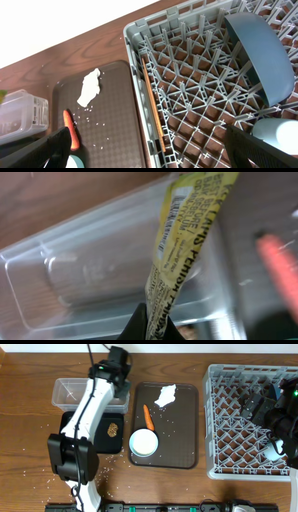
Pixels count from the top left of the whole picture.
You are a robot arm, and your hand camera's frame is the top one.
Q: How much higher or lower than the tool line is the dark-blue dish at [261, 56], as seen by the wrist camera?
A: 14 millimeters up
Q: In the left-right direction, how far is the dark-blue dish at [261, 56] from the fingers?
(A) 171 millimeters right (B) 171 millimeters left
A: (A)
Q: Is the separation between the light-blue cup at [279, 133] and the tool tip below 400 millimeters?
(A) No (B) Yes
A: (B)
